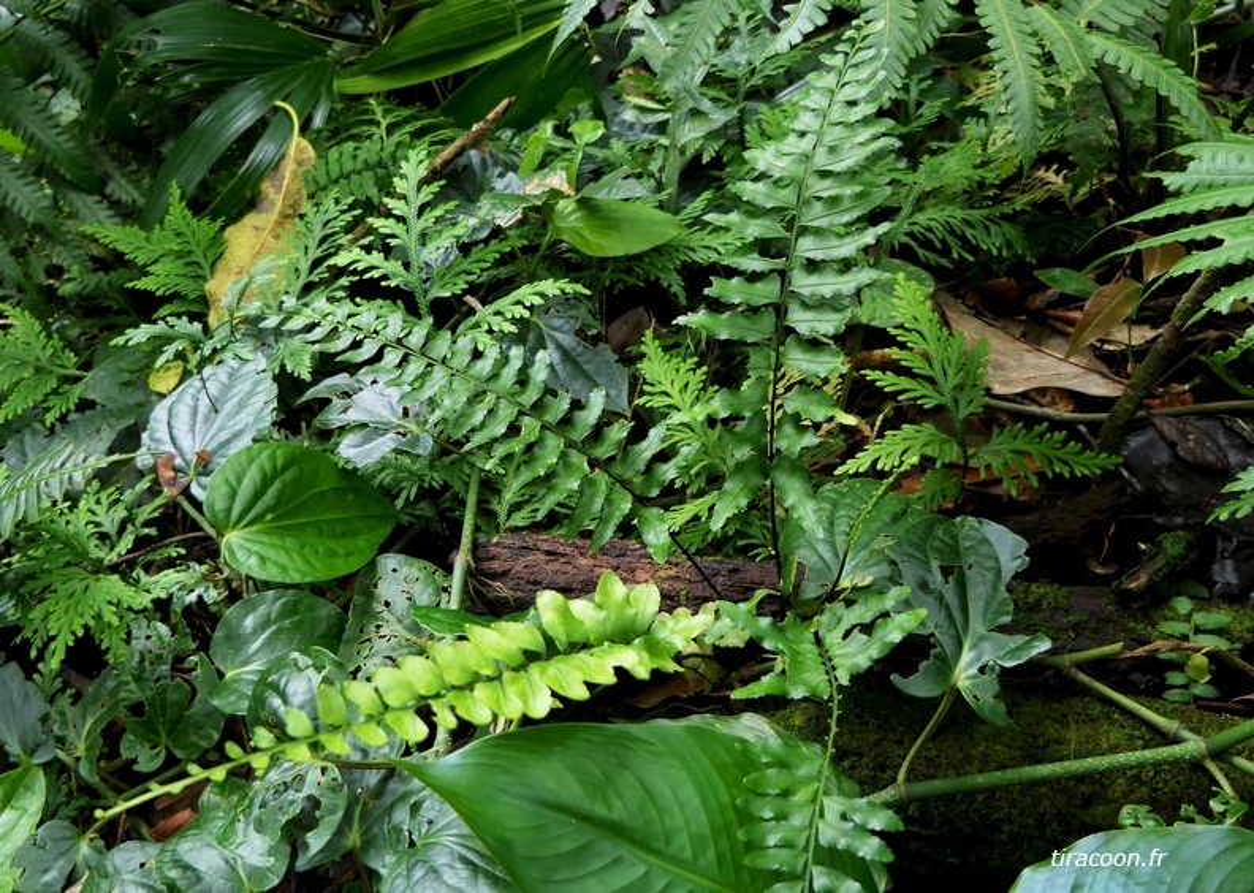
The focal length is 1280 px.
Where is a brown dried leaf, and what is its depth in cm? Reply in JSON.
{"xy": [1026, 360], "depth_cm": 114.9}
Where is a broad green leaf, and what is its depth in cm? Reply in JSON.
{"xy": [965, 607], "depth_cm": 89.5}
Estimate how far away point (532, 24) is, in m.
1.327
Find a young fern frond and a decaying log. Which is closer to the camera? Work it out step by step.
Young fern frond: at (499, 670), depth ~ 77.0 cm
Decaying log: at (583, 572), depth ~ 99.7 cm
Depths: 77.0 < 99.7
Answer: young fern frond
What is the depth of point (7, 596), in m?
1.027
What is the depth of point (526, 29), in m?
1.325
